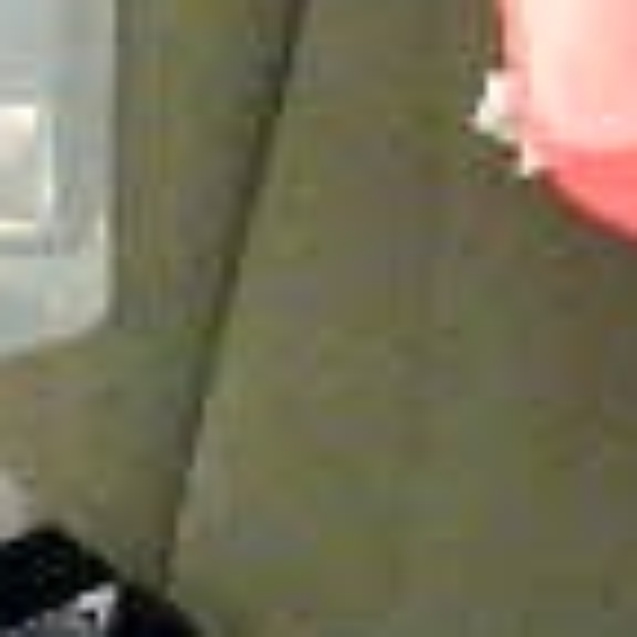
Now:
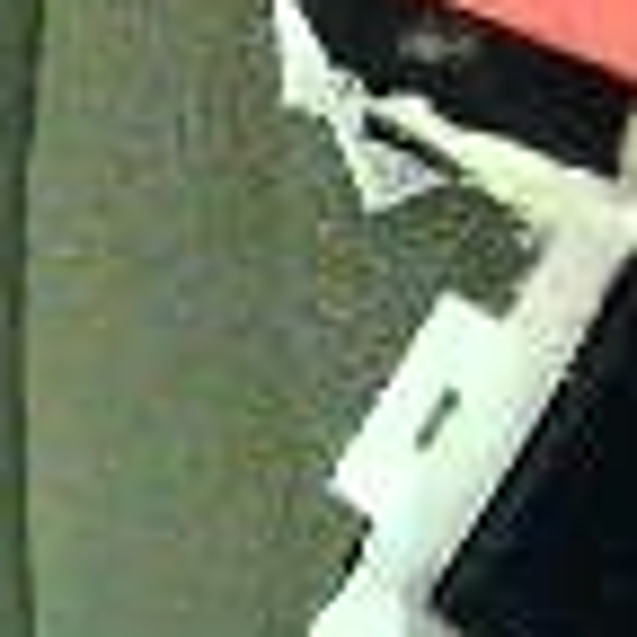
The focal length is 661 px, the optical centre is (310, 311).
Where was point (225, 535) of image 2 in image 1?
[374, 357]
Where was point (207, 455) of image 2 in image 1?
[373, 308]
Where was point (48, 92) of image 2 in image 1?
[302, 98]
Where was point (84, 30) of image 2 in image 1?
[332, 68]
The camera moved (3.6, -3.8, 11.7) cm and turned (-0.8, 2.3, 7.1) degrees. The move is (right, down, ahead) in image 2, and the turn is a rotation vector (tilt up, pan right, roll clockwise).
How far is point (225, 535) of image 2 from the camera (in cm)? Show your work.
In image 1: (374, 357)
Lens distortion: too large to triangulate
Depth ≈ 14.2 cm
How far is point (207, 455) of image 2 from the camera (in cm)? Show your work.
In image 1: (373, 308)
Lens distortion: small
Corrected for the turn = (373, 308) rotated by (0.8, -2.3, -7.1) degrees = (345, 293)
Parallax in y = 293 − 455 = -162 px
Pixels from centre = 293 − 311 = -18 px
Depth = (focal length × move down − pixels from centre × move ahead) ÷ parallax = (661 × (-3.8) − (-18) × 11.7) ÷ (-162) = (-2511.8 − (-210.6)) ÷ (-162) = -2301.2 ÷ (-162) = 14.2 cm
